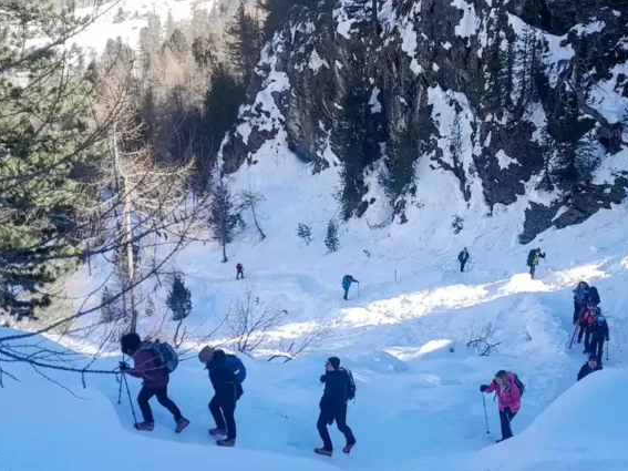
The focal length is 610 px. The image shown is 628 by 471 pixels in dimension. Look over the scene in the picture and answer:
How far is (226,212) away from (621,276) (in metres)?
23.9

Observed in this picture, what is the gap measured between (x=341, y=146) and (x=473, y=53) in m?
11.6

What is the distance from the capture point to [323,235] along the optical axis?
130 feet

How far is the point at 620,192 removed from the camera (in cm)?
2425

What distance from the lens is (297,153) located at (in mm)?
47092

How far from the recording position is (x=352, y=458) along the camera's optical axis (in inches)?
339

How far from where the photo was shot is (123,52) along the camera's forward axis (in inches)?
208

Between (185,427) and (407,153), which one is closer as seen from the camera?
(185,427)

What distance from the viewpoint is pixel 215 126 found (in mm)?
54569

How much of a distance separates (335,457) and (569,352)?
9.07 metres

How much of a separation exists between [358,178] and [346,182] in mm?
889

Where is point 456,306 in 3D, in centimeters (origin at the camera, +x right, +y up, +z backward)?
(511, -253, -2132)

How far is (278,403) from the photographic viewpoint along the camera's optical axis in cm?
1000

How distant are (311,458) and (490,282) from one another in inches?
669

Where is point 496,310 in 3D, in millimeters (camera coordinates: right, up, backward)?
(5940, -2444, -19289)

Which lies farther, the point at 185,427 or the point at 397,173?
the point at 397,173

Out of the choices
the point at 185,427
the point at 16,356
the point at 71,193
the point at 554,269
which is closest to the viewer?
the point at 16,356

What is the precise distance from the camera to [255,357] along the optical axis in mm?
13199

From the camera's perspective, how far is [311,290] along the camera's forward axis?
3024cm

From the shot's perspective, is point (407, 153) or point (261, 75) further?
point (261, 75)

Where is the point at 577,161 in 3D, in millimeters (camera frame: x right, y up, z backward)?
(11546, 3247, -26004)

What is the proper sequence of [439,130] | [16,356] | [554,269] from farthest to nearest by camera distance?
[439,130], [554,269], [16,356]

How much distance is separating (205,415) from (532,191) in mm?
22583
